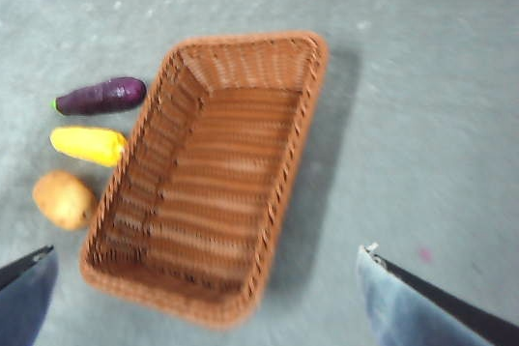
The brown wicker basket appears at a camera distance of 47.6 cm.
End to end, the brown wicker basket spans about 27.5 cm.
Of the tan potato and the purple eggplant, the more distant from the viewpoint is the purple eggplant.
